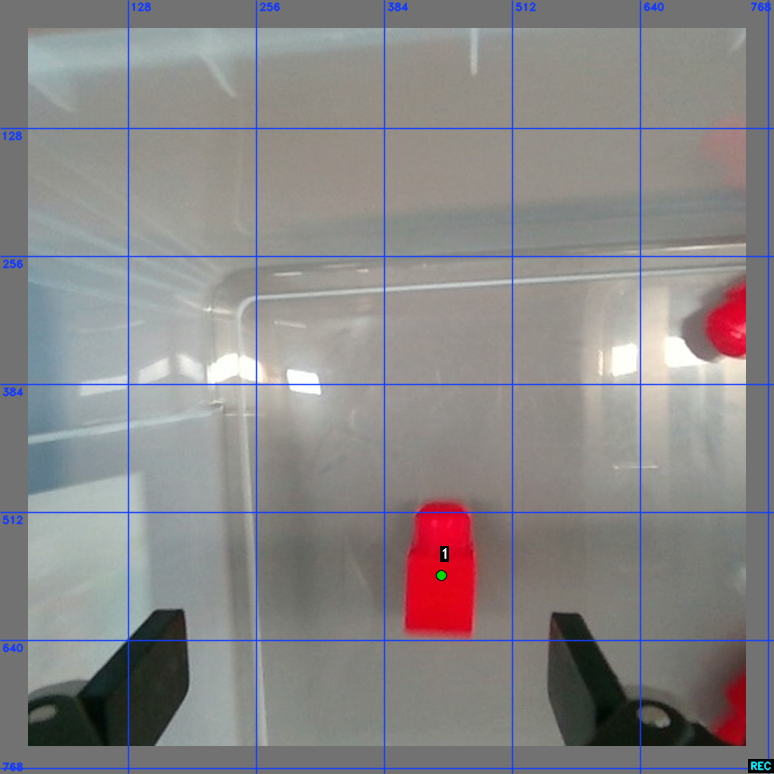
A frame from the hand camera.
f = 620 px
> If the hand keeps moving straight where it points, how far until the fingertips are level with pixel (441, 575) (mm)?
109 mm
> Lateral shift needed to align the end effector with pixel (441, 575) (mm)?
Right by 26 mm
